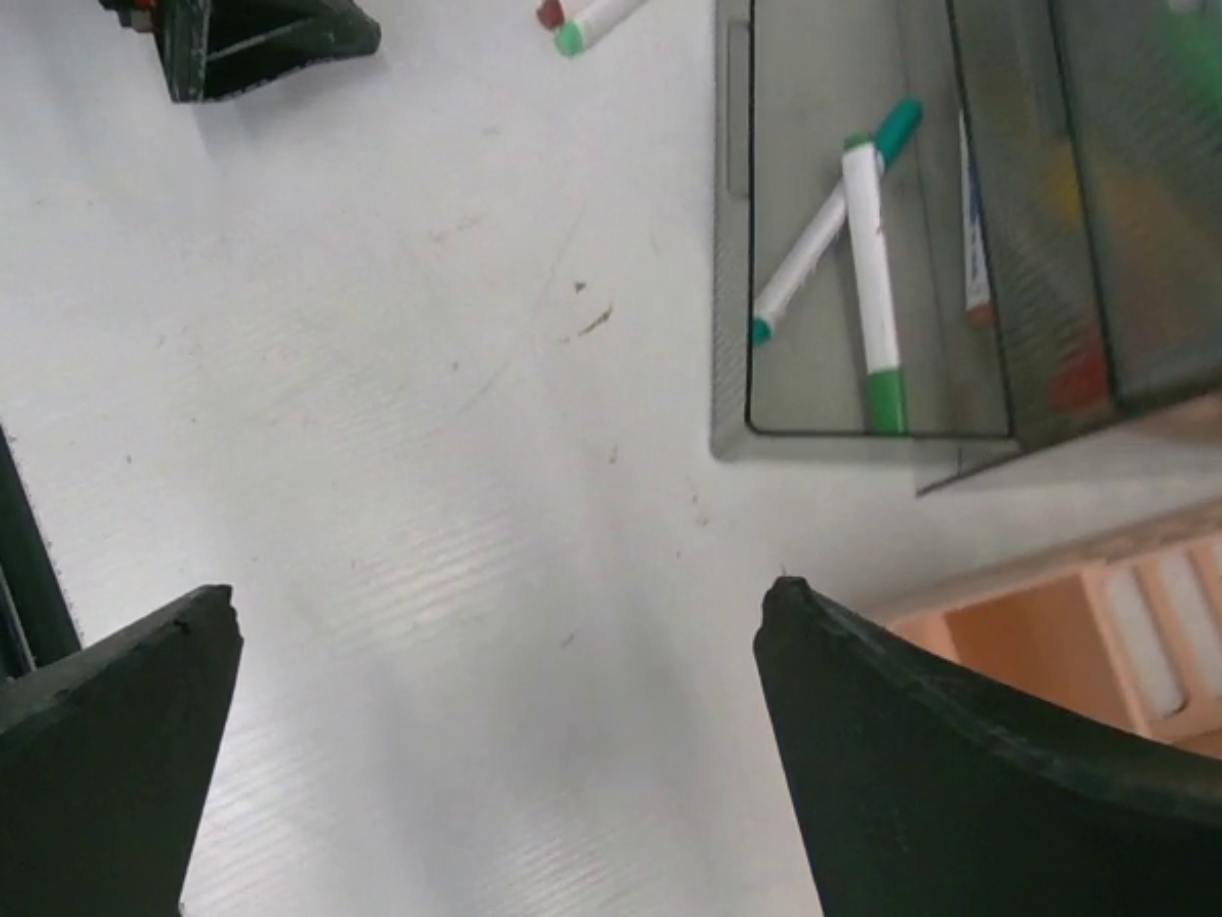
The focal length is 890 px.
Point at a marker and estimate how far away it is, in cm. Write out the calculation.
Pixel: (858, 152)
Endpoints: (858, 136), (888, 434)
Apparent size = sqrt((888 - 858)**2 + (434 - 136)**2) = 300 px
Physical size ~ 11.4 cm
Depth = focal length * physical size / apparent size = 890 * 11.4 / 300 = 33.8 cm
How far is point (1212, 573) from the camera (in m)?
0.342
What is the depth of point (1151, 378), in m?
0.231
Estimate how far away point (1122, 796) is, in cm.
6.3
